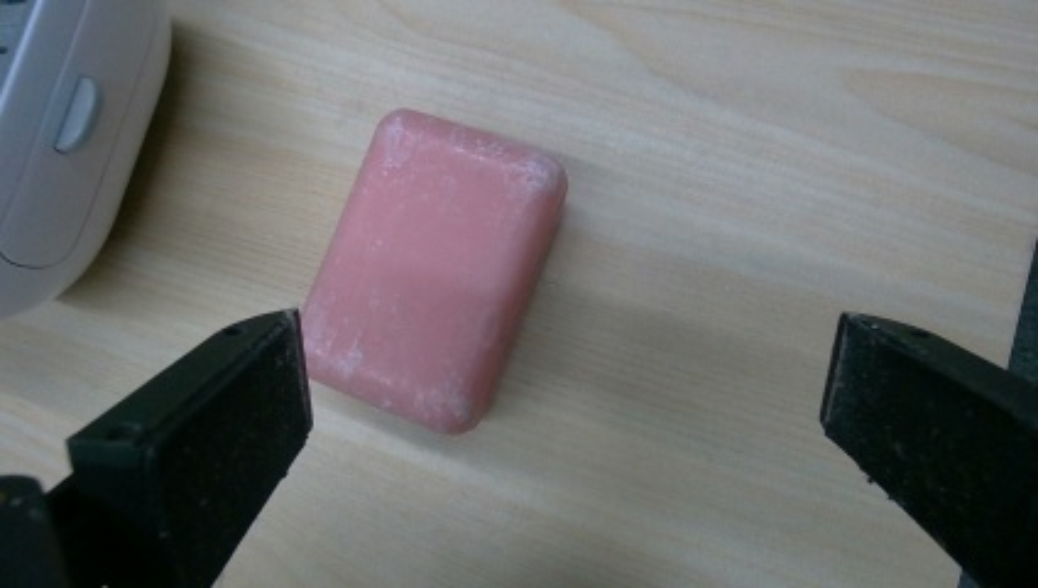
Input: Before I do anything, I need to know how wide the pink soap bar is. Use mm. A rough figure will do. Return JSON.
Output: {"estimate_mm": 52}
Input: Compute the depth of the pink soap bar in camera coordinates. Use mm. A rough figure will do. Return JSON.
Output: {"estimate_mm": 133}
